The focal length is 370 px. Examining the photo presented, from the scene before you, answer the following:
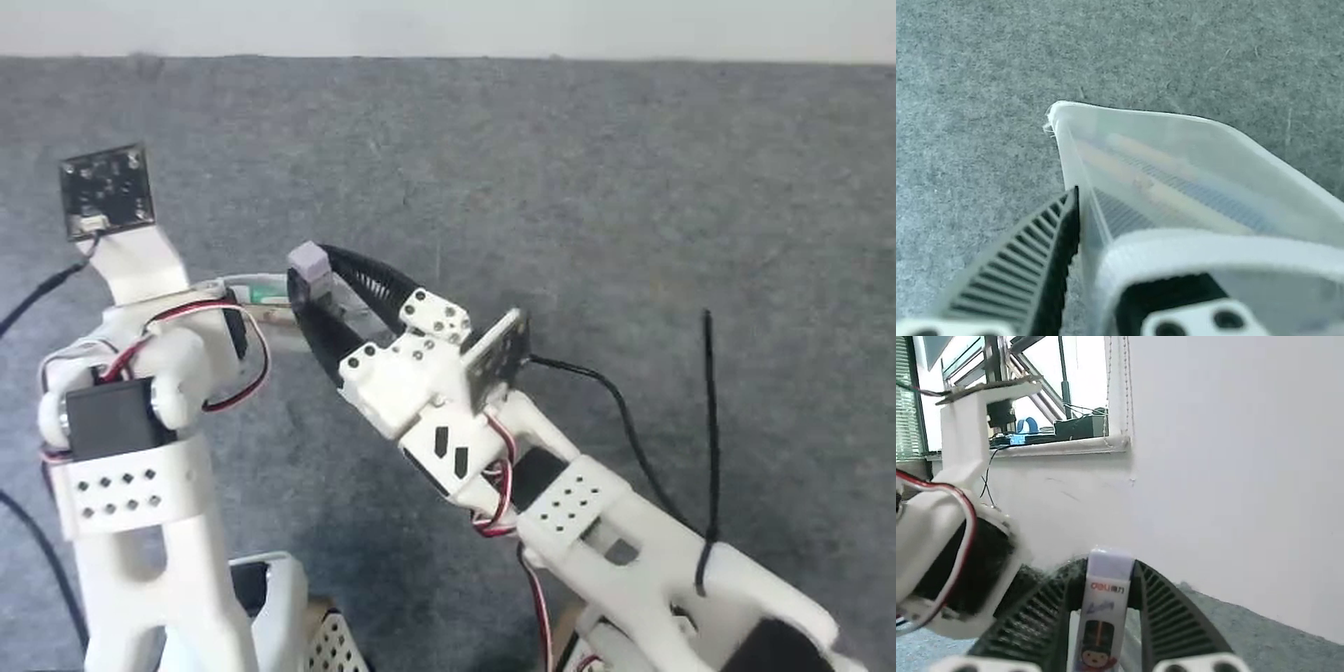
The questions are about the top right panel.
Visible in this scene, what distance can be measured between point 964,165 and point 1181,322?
255 mm

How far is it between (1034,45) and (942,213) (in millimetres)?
156

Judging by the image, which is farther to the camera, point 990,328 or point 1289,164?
point 1289,164

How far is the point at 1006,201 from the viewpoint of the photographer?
0.284m

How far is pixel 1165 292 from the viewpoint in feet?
0.285

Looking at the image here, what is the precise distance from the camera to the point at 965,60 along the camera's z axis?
313mm

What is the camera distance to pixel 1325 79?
0.330m

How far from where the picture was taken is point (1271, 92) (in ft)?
1.059

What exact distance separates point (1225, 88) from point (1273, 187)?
0.097m

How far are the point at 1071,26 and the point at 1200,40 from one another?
0.115 m

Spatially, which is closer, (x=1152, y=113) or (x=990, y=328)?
(x=990, y=328)

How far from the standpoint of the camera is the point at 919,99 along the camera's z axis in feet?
0.990

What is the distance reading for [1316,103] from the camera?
1.059ft

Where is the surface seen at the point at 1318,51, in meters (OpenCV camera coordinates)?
(0.179, -0.105, 0.337)

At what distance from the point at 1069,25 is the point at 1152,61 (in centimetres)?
7.9

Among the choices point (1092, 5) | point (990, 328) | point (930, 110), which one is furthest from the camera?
point (1092, 5)

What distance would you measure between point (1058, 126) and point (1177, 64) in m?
0.118

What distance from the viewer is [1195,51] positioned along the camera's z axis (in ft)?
1.078

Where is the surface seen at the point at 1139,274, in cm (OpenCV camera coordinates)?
(0.5, 2.6, 9.1)

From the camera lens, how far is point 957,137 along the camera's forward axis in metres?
0.295

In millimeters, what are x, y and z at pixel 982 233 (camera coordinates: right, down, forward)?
(-101, 48, 277)

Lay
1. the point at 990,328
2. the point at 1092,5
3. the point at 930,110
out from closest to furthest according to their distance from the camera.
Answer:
the point at 990,328 → the point at 930,110 → the point at 1092,5
